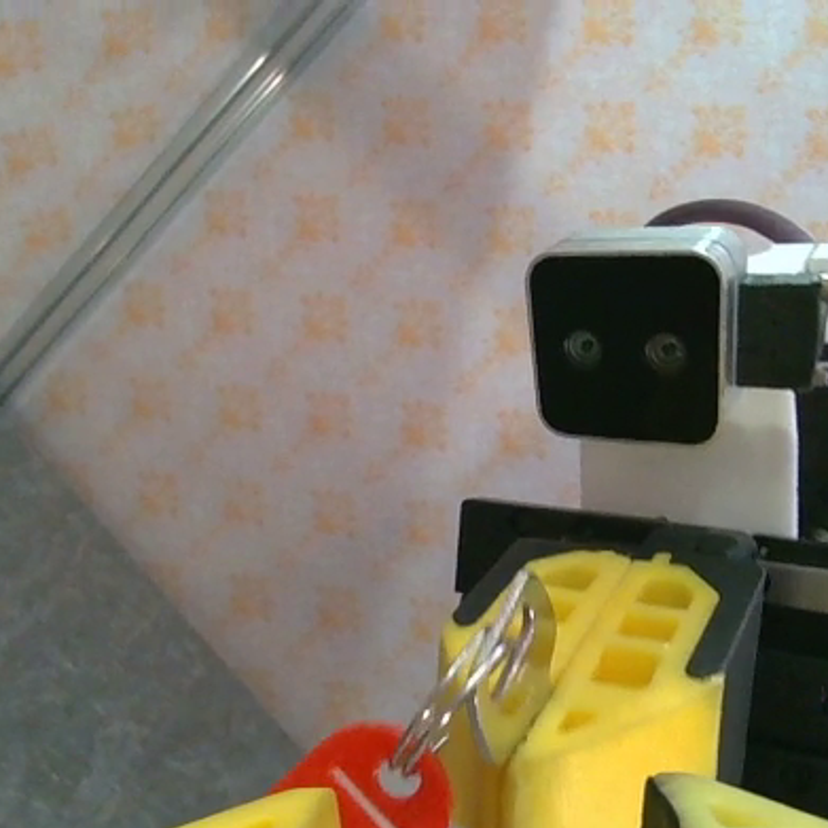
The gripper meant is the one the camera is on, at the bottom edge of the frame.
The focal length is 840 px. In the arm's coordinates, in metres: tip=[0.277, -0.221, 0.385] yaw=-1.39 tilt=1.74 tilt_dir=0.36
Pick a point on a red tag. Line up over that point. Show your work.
Red tag: at (378, 818)
Going straight down, the gripper lands: below the image
Error right in the image ≈ -0.008 m
Error up in the image ≈ 0.009 m
Image right, in the arm's axes = (cos(yaw), sin(yaw)) = (cos(-1.39), sin(-1.39)) = (0.180, -0.984)
Image up, in the arm's axes = (-sin(yaw), cos(yaw)) = (0.984, 0.180)
Move = error right × image right + error up × image up = -0.008 × (0.180, -0.984) + 0.009 × (0.984, 0.180) = (0.007, 0.009) m
Goal = tip + move = (0.277, -0.221) + (0.007, 0.009) = (0.284, -0.212) m
Distance to move = √(0.007² + 0.009²) = 0.011 m
Lined up before the move (within 0.02 m)? 0.011 < 0.02, so yes
